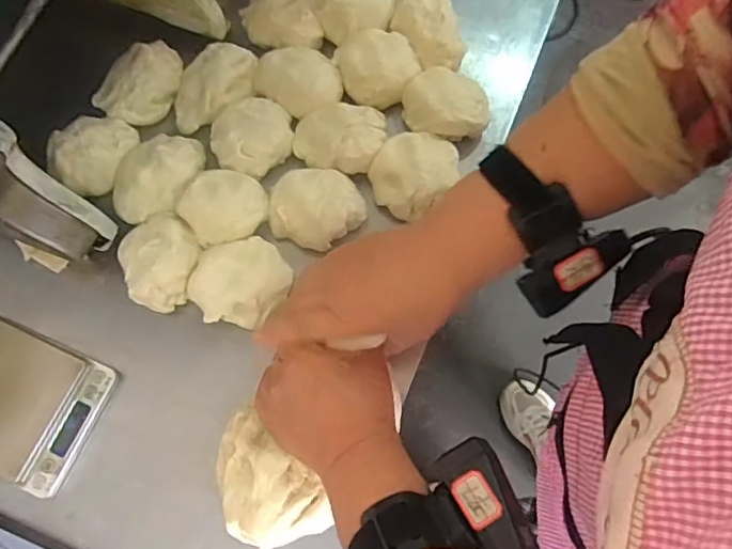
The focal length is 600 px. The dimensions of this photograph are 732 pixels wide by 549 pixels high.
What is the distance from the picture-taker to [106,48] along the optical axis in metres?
0.625

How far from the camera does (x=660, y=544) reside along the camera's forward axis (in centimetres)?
21.1

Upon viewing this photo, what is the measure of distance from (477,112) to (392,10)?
0.137 metres

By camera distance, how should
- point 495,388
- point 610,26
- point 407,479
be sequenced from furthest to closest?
1. point 610,26
2. point 495,388
3. point 407,479

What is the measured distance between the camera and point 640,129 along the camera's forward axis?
307 mm

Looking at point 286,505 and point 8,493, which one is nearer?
point 286,505

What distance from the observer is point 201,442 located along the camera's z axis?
46.3cm

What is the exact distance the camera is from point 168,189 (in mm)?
501

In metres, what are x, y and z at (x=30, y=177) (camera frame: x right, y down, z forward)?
(-0.236, -0.068, 0.420)

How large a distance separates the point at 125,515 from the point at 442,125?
40.2 centimetres

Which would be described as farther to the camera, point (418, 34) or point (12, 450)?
point (418, 34)

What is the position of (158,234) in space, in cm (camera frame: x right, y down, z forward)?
(-16.8, -3.2, 48.3)

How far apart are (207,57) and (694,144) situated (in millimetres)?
405

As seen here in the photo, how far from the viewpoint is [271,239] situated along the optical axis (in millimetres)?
510

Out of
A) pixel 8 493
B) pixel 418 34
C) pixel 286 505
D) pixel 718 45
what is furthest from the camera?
pixel 418 34

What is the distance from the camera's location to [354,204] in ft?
1.621

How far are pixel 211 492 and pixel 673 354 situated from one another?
0.345 meters

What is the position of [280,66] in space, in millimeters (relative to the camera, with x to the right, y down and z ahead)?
(-75, -182, 522)

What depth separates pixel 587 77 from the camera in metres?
0.322

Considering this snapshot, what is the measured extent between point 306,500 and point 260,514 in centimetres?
3.2

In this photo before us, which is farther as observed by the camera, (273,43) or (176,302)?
(273,43)

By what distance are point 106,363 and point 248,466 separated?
161 millimetres

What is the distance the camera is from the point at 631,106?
0.308 meters
